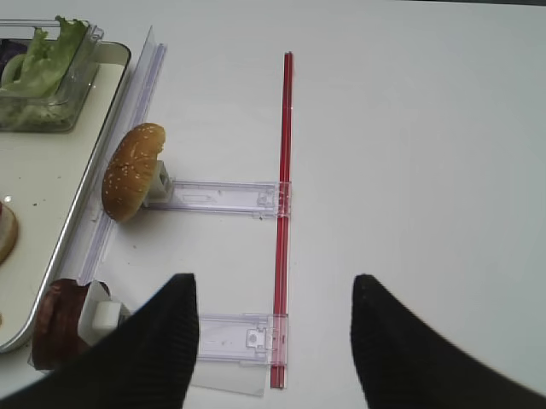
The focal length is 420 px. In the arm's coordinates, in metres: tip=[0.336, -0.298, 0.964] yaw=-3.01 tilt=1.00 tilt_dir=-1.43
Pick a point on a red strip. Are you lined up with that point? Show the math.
Red strip: at (281, 263)
Where the gripper would land if lowered vertically: below the picture
Error right in the picture ≈ 0.006 m
Error up in the picture ≈ 0.118 m
Picture right, in the arm's axes = (cos(yaw), sin(yaw)) = (cos(-3.01), sin(-3.01)) = (-0.991, -0.131)
Picture up, in the arm's axes = (-sin(yaw), cos(yaw)) = (0.131, -0.991)
Move = error right * picture right + error up * picture up = 0.006 * (-0.991, -0.131) + 0.118 * (0.131, -0.991) = (0.010, -0.118) m
New position = tip + move = (0.336, -0.298) + (0.010, -0.118) = (0.346, -0.416) m
Distance to move = sqrt(0.010^2 + (-0.118)^2) = 0.118 m
Lined up (within 0.02 m)? 0.118 >= 0.02, so no
